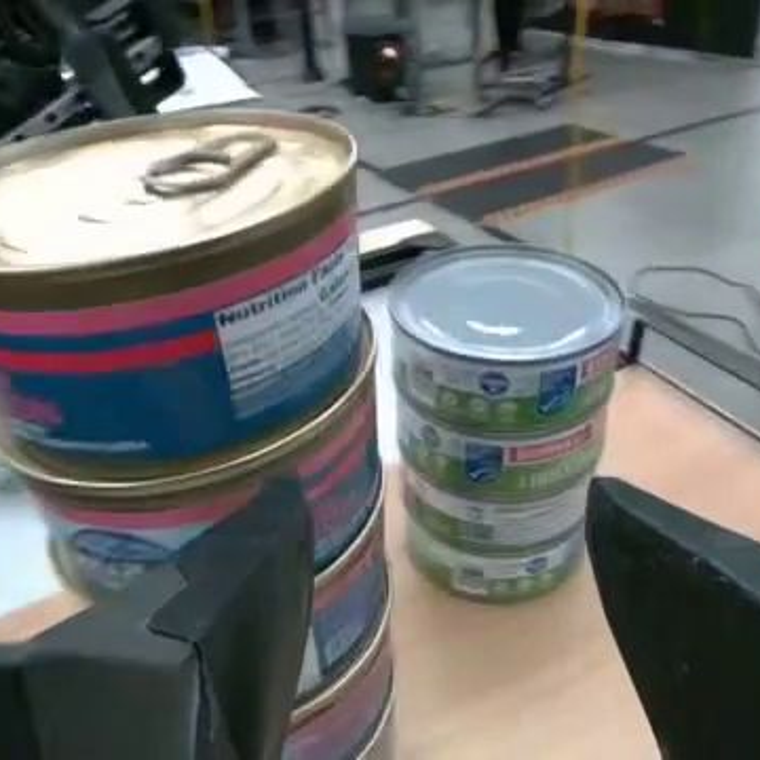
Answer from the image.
* **the green-label tin at <482, 467> left-right offset (m; count right as positive):** 0.022
* **side offset the plain silver lid at <492, 302> (m; count right as positive):** 0.026
* **camera depth of the green-label tin at <482, 467> (m):** 0.243
* **the plain silver lid at <492, 302> distance along gripper axis (m):** 0.146
